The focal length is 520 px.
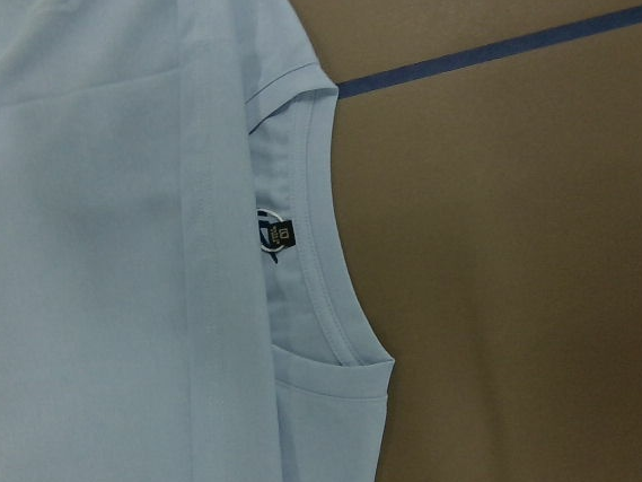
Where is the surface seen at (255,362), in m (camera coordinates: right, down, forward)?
(-0.037, 0.068, 0.293)

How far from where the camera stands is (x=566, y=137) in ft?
0.946

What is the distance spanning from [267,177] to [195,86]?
0.075 metres

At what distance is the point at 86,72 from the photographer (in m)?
0.335

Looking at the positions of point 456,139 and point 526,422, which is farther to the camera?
point 456,139

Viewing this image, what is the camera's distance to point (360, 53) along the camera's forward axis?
31.1 centimetres

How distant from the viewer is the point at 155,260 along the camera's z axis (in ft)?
1.023

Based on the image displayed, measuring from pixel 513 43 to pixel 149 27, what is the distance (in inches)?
8.86

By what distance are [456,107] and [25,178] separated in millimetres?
271

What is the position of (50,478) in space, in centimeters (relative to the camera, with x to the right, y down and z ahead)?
(-15.7, 13.8, 30.2)

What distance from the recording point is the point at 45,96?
33.7 cm

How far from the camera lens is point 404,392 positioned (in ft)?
0.933

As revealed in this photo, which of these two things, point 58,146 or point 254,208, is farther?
point 58,146

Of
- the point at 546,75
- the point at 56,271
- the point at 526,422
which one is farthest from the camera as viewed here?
the point at 56,271

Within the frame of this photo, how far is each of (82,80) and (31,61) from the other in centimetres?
4.3

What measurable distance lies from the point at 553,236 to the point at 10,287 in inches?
12.70

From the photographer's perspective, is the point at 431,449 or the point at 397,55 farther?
the point at 397,55

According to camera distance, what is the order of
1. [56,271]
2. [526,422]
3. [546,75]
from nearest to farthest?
[526,422] → [546,75] → [56,271]

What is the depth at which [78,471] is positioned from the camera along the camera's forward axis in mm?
301

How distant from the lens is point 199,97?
1.049 feet

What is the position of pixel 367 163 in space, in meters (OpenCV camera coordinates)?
(0.027, -0.045, 0.303)

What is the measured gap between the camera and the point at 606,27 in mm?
292

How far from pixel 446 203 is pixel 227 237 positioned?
0.127m
